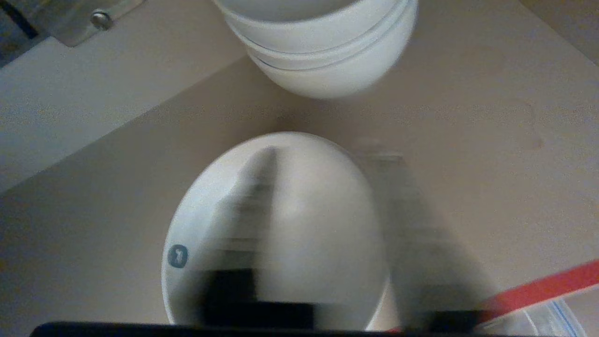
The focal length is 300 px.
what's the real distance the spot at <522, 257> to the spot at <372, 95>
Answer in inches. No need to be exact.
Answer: 6 inches.
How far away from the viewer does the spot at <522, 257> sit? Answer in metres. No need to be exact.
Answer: 0.16 metres.
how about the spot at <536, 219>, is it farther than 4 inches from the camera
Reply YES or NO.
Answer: YES.
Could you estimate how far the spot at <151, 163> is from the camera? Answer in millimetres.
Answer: 293 millimetres.
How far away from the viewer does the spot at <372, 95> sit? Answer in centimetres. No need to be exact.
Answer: 24 centimetres.
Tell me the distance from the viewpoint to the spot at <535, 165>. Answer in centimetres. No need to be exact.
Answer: 17 centimetres.
